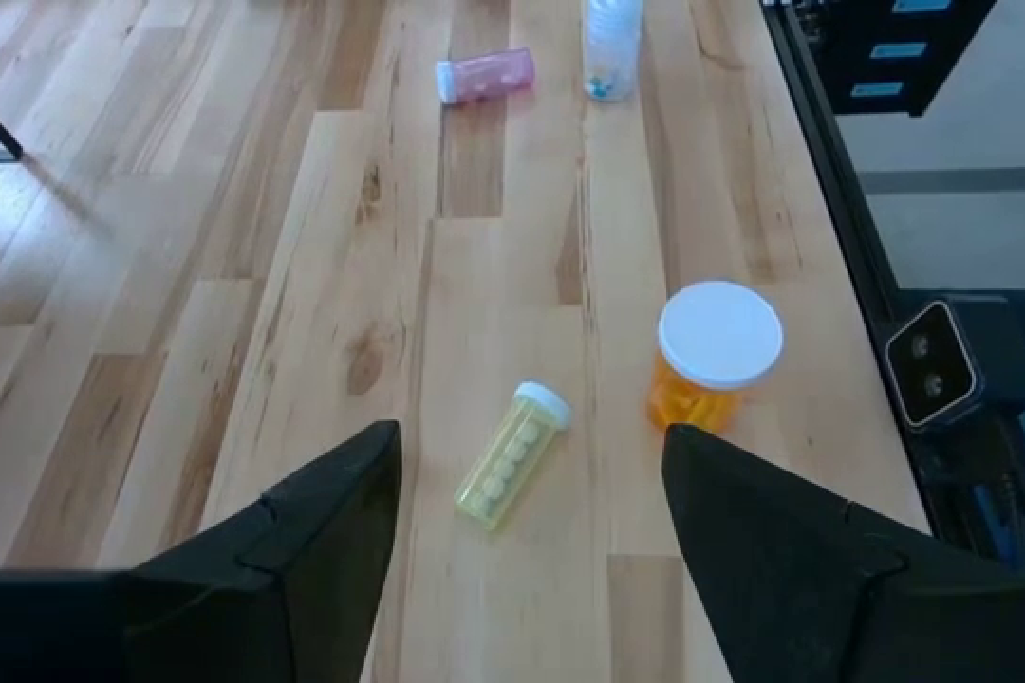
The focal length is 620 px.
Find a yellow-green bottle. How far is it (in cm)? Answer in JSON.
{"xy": [513, 452], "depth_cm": 28.4}
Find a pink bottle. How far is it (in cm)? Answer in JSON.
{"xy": [484, 76], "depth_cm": 40.3}
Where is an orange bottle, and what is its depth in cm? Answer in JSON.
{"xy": [712, 361], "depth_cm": 22.7}
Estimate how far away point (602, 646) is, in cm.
24.0
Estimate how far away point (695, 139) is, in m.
0.38
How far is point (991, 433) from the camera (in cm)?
23.2
